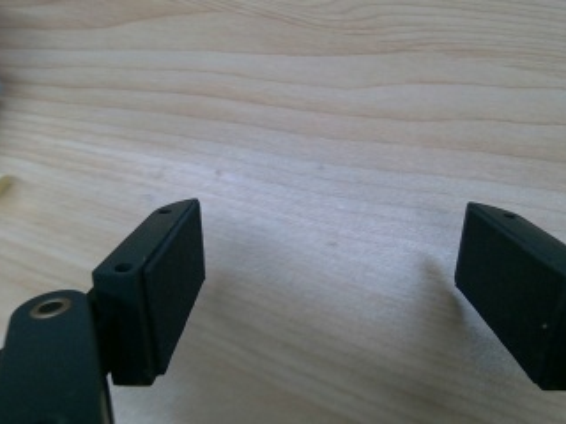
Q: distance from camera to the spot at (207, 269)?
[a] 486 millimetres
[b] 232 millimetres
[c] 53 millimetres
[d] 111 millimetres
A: d
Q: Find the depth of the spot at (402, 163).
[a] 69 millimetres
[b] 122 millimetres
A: b
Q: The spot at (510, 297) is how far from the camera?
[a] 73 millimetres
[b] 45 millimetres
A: a
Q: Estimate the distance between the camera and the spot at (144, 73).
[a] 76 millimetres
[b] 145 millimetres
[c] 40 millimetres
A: b
